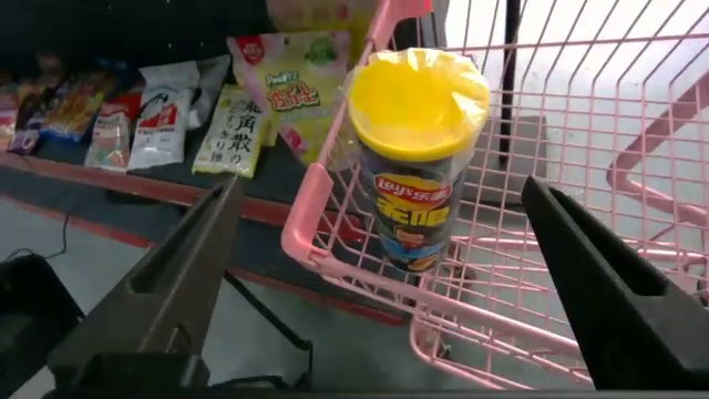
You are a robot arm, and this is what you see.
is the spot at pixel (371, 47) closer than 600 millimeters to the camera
Yes
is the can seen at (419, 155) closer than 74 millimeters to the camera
No
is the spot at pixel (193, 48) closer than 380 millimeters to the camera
No
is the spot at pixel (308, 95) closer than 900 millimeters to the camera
Yes
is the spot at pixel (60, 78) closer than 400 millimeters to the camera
No
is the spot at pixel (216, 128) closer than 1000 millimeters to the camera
Yes
